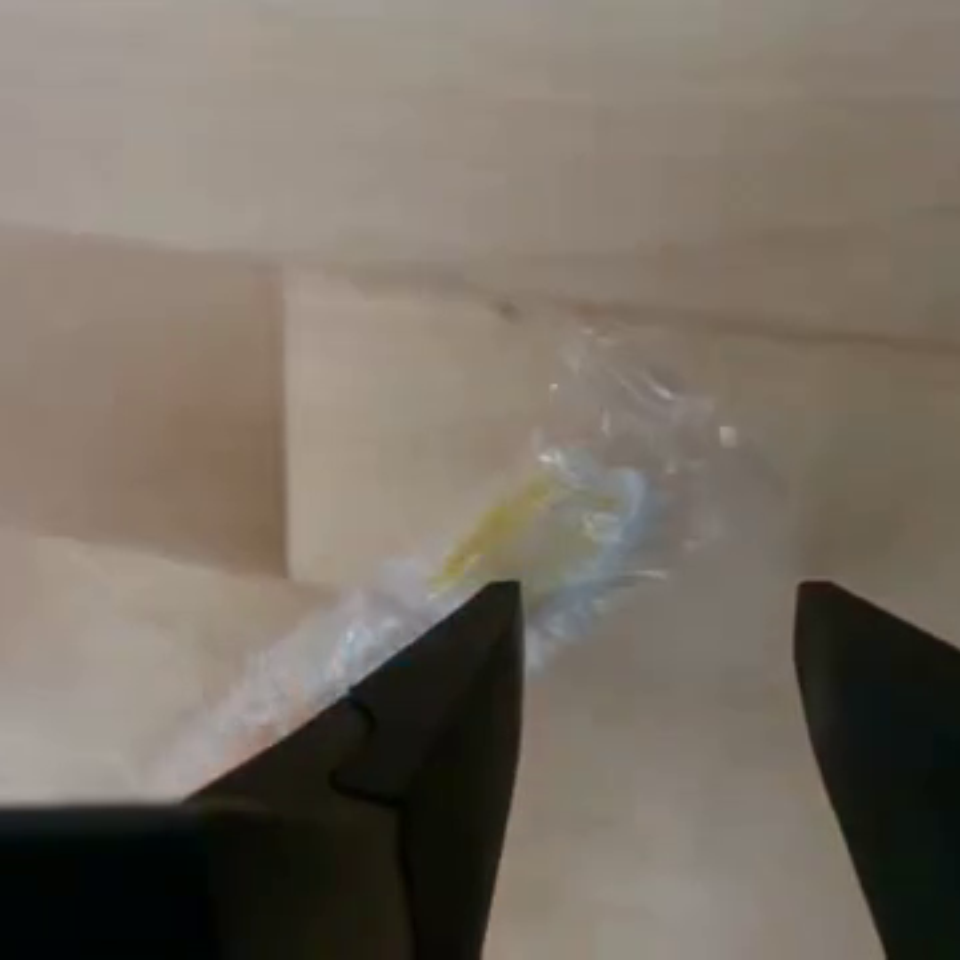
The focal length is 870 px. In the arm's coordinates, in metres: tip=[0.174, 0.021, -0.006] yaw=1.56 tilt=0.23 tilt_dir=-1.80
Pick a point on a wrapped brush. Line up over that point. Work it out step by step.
Wrapped brush: at (513, 545)
Where the gripper would land: (681, 591)
Gap right in the picture ≈ -0.023 m
Gap up in the picture ≈ 0.005 m
Picture right, in the arm's axes = (cos(yaw), sin(yaw)) = (cos(1.56), sin(1.56)) = (0.011, 1.000)
Picture up, in the arm's axes = (-sin(yaw), cos(yaw)) = (-1.000, 0.011)
Move = gap right · picture right + gap up · picture up = -0.023 · (0.011, 1.000) + 0.005 · (-1.000, 0.011) = (-0.005, -0.023) m
New position = tip + move = (0.174, 0.021) + (-0.005, -0.023) = (0.169, -0.002) m
Length of the move = √((-0.005)² + (-0.023)²) = 0.024 m
Lined up already (within 0.02 m)? 0.024 ≥ 0.02, so no
